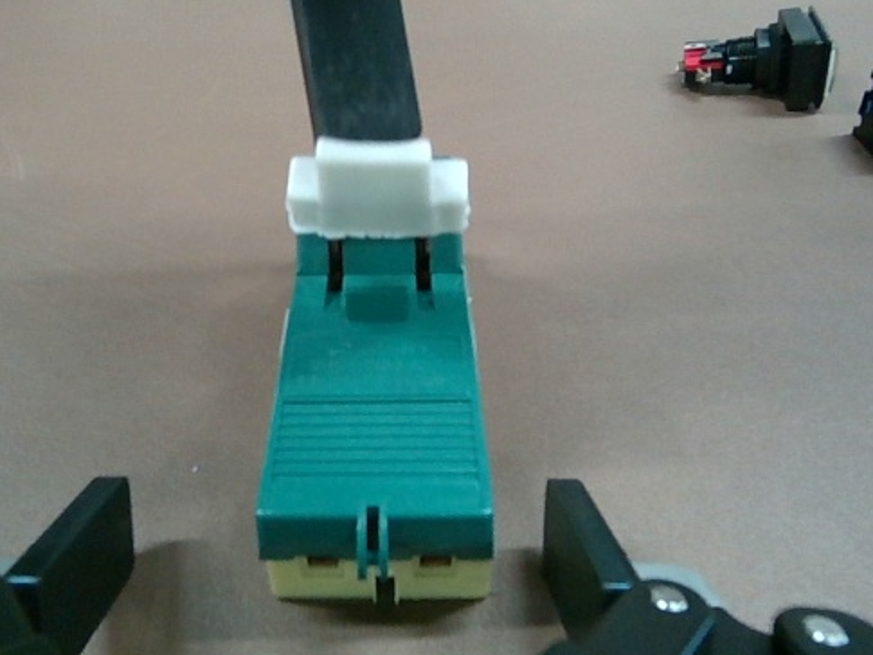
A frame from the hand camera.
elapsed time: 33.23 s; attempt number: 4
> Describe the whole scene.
A teal device with a cream base, a white crosspiece and a black handle rests on a plain brown surface. Black gripper fingers reach in from the lower left and lower right. At the upper right lies a black component with a red part at one end, and another dark object is cut off by the right edge.
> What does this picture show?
A teal and cream device with a white crosspiece and a black handle lies on a brown surface between two black gripper fingers, with small black parts off to the upper right.
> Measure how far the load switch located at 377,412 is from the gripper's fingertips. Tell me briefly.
Measured at the fingertips, my distance to the load switch located at 377,412 is 0.040 m.
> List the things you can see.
Teal device with black handle, small black components, black gripper fingers, brown surface
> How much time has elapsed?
The elapsed time is 33.23 s.
